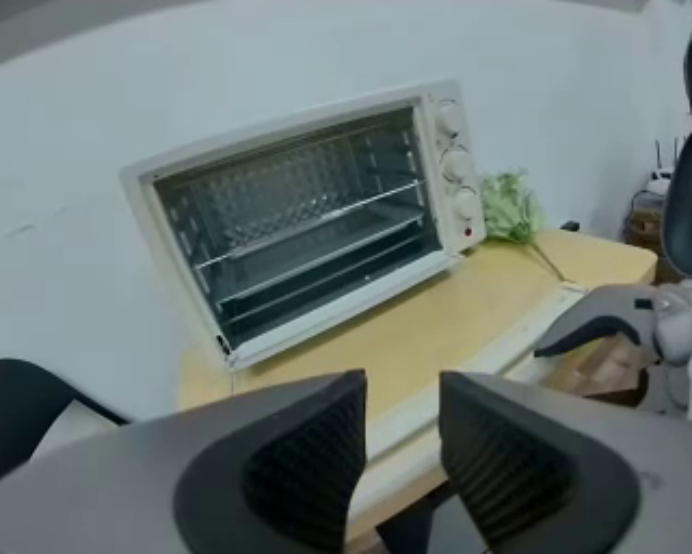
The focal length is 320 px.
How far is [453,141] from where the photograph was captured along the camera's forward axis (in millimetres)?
400

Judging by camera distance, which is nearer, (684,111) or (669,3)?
(669,3)

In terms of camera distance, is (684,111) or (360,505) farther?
(684,111)

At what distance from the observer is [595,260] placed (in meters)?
0.37

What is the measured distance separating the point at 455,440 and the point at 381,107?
36.5 centimetres

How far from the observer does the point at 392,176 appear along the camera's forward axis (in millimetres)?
511

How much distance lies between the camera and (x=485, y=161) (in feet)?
2.94

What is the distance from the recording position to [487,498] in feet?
0.29

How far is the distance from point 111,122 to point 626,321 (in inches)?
33.54

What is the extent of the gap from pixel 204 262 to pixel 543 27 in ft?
4.26

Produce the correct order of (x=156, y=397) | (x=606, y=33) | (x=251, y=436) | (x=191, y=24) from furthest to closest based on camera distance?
(x=606, y=33)
(x=156, y=397)
(x=191, y=24)
(x=251, y=436)

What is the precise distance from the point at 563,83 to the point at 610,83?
423mm

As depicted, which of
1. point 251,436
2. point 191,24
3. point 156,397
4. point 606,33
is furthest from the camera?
point 606,33

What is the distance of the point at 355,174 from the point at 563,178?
37.12 inches

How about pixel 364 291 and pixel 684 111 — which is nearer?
pixel 364 291

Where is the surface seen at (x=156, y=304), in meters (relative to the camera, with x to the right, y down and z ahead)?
(-0.425, 0.071, 0.718)

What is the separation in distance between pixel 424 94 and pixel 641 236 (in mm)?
1625

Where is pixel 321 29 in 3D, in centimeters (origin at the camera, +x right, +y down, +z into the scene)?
(-8.0, -57.1, 63.3)

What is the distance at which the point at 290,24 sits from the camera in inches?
24.10

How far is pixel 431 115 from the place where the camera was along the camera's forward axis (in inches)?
14.80

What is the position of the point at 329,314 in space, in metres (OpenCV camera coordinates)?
(-0.021, 0.048, 0.420)

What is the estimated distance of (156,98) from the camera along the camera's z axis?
586 mm

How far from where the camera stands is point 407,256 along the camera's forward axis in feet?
1.59
